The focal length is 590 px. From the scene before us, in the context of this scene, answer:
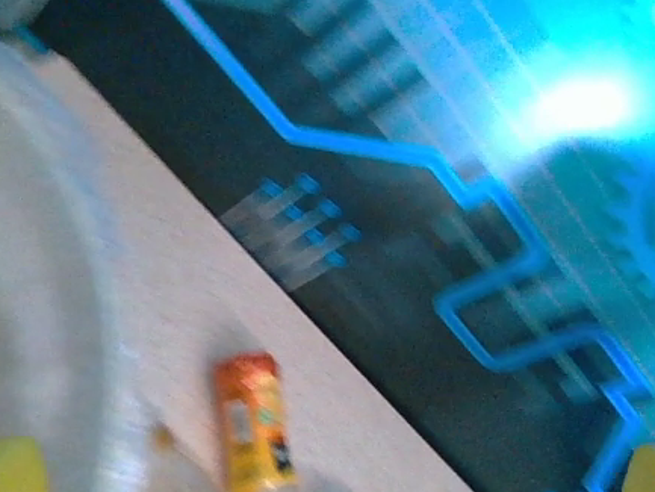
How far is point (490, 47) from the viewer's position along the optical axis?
521mm

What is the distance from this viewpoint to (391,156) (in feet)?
1.981

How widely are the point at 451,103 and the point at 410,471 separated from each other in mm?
477

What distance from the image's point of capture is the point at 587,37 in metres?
0.499

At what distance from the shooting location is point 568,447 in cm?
77.8

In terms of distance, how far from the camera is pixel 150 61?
608mm

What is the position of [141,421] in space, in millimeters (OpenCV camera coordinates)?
(-162, 152, 508)

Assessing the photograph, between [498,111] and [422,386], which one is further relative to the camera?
[422,386]

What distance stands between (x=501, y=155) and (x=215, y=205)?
1.065 ft

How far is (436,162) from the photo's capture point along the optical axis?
596 millimetres

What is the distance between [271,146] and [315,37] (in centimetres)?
12.7

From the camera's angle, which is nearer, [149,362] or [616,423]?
[149,362]

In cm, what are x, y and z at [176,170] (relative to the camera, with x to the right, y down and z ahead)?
(-17.4, -8.7, 67.6)

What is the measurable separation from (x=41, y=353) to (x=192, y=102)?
1.537ft

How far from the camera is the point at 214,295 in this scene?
0.639m

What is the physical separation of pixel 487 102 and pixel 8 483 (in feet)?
1.748

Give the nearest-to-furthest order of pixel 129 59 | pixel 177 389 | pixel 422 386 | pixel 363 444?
1. pixel 177 389
2. pixel 129 59
3. pixel 363 444
4. pixel 422 386

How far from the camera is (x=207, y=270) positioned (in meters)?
0.651

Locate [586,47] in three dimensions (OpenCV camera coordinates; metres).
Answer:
(0.221, -0.170, 0.503)

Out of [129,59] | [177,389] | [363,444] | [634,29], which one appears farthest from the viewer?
[363,444]

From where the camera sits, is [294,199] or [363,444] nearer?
[294,199]

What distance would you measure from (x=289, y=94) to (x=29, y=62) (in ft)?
0.897

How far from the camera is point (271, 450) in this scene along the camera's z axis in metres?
0.526
